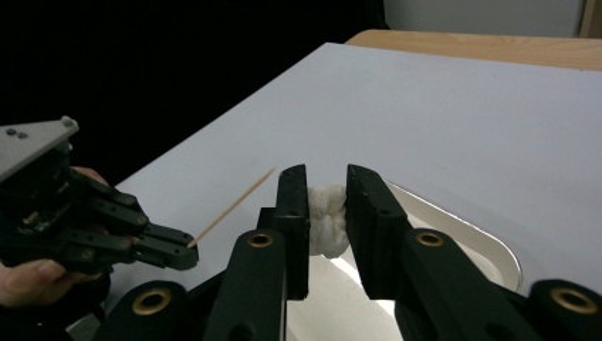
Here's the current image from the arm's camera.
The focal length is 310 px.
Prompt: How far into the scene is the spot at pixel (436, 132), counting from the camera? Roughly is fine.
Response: It's roughly 31 centimetres from the lens.

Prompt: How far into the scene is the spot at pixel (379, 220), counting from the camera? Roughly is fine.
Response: It's roughly 7 centimetres from the lens.

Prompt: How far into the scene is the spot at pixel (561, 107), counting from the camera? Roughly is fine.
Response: It's roughly 27 centimetres from the lens.

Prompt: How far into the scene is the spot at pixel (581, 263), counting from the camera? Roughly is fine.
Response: It's roughly 18 centimetres from the lens.

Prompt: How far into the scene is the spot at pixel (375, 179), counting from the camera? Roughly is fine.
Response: It's roughly 9 centimetres from the lens.

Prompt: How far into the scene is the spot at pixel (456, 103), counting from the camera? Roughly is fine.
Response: It's roughly 33 centimetres from the lens.

